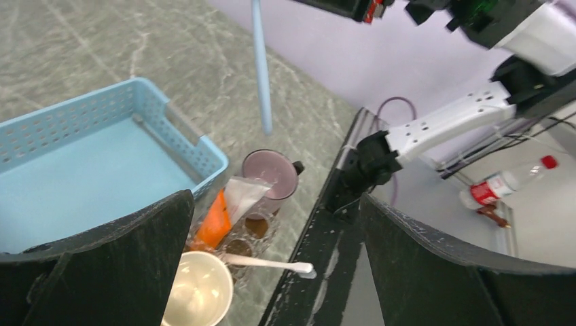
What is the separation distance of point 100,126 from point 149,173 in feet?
0.36

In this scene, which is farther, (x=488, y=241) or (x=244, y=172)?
(x=488, y=241)

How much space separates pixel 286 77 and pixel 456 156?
0.52m

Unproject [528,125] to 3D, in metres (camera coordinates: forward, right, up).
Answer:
(0.676, 0.564, 0.091)

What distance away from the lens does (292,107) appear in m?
0.72

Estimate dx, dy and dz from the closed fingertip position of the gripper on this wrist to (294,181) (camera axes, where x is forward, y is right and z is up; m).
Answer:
(0.304, 0.017, -0.008)

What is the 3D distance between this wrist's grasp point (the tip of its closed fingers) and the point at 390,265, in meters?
0.07

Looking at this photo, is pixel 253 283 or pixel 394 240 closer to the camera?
pixel 394 240

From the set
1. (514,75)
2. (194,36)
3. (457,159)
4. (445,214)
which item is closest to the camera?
(514,75)

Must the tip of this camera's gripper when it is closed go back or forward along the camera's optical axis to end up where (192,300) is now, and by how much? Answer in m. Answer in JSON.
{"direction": "forward", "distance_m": 0.232}

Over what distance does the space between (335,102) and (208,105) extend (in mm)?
367

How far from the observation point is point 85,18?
59.2 centimetres

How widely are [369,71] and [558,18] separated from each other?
46.9 centimetres

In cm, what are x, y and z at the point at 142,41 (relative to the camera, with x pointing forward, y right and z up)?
(62.5, -31.1, 26.5)

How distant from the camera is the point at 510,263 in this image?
6.5 centimetres

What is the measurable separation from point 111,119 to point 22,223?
0.19m

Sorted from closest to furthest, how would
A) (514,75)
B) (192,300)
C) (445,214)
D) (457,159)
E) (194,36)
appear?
(192,300) → (514,75) → (194,36) → (445,214) → (457,159)

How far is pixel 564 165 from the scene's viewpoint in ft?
2.69

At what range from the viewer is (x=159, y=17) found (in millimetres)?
688

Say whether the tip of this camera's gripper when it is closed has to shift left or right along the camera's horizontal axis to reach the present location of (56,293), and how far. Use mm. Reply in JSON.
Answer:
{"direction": "left", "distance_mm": 44}

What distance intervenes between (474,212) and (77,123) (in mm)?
943

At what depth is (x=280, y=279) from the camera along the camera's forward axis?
0.48m

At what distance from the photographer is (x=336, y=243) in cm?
56.1

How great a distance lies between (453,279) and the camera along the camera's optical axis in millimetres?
66

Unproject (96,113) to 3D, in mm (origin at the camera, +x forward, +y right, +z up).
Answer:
(445, -293, 79)

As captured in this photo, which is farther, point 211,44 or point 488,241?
point 488,241

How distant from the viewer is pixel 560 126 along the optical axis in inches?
25.94
